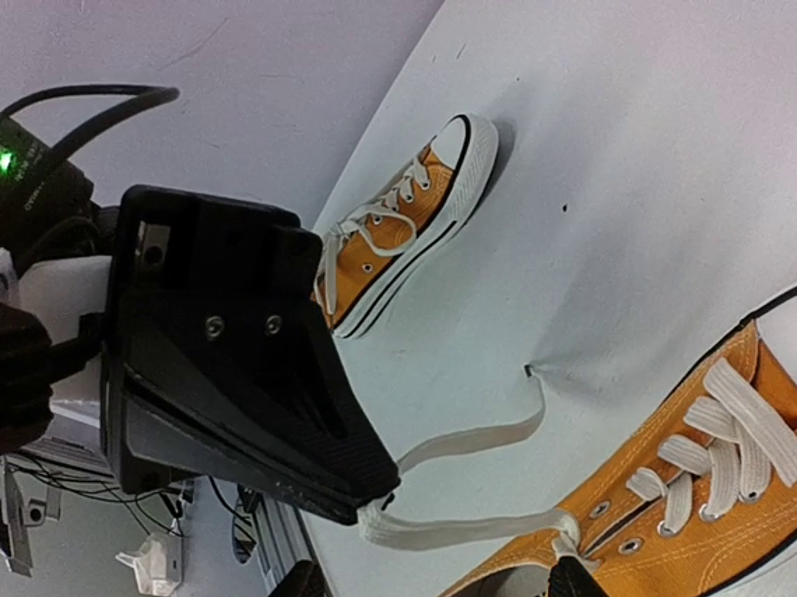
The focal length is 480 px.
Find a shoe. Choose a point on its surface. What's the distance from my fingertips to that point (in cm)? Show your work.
Where the fingertips would meet: at (447, 577), depth ≈ 9.4 cm
Shoe: at (381, 243), depth ≈ 38.9 cm
Ahead = object depth - fingertip depth = 38.9 - 9.4 = 29.5 cm
Right of the fingertips ≈ -4.8 cm
Down from the fingertips ≈ -12.7 cm
Straight-line distance = √(ahead² + right² + down²) = √(29.5² + (-4.8)² + (-12.7)²) = 32.5 cm
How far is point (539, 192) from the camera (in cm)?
32.9
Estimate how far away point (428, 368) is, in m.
0.370
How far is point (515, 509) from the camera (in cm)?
26.7
